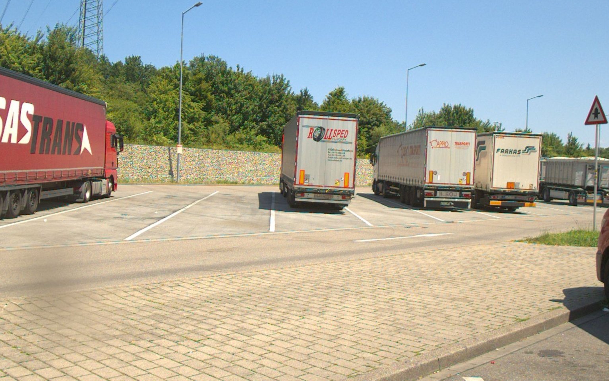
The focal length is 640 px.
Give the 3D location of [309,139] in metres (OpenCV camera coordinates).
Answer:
(0.21, -2.00, 26.60)

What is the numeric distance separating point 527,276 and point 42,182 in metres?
15.9

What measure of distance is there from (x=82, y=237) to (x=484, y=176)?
24.3 metres

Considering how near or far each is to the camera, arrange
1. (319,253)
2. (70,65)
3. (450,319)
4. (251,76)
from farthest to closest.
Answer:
(251,76), (70,65), (319,253), (450,319)

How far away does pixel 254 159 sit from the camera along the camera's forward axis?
54560 mm

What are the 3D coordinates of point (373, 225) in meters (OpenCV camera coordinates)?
(2.38, 1.16, 22.33)

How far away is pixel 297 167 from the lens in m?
26.8

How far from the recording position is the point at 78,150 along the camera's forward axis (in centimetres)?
2402

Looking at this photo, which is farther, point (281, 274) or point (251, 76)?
point (251, 76)

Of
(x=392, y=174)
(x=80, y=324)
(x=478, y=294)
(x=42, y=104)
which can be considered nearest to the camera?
(x=80, y=324)

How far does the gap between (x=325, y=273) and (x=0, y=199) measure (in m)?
11.9

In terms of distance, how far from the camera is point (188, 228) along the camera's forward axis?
18320 millimetres

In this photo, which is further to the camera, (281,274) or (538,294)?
(281,274)

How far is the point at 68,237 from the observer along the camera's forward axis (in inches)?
600

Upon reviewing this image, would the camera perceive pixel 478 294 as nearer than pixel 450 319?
No

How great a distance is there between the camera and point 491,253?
12.8m

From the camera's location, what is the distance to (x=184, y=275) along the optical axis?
31.5 feet

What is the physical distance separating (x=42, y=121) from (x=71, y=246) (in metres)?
7.67

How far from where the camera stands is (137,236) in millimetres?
16222

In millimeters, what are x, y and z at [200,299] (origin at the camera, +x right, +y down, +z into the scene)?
(-1190, 1188, 7382)

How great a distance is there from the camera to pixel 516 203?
111ft

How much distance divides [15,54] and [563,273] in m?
40.4

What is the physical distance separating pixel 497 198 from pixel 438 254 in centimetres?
2284
